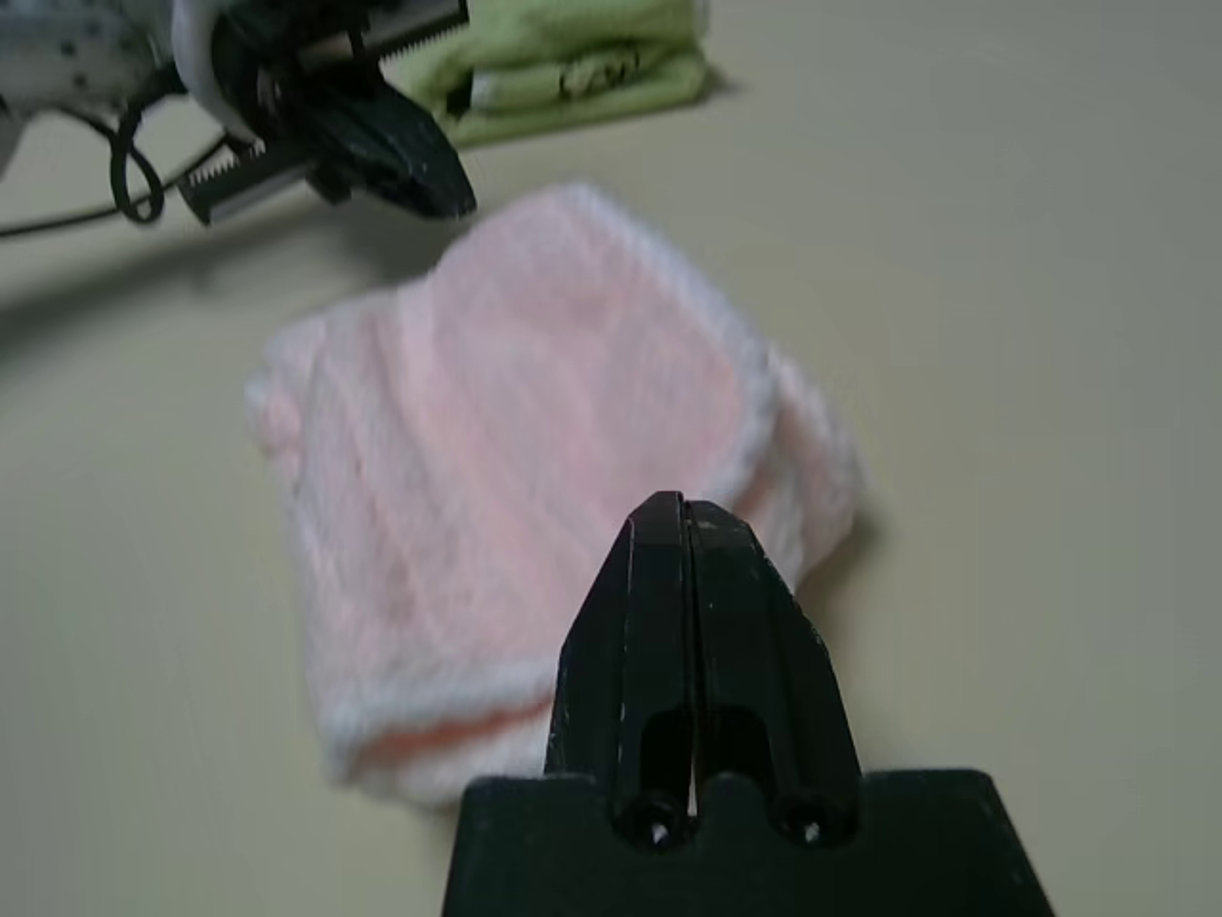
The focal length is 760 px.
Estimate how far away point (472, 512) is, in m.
0.160
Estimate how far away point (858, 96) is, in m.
0.404
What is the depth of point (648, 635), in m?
0.088
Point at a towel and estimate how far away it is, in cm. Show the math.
Position in the image: (464, 428)
Endpoints: (304, 629), (738, 311)
Size in pixels = √((738 − 304)² + (629 − 311)²) = 538 px
Real size ≈ 11.7 cm
Distance = focal length × real size / size in pixels = 760 × 11.7 / 538 = 16.5 cm
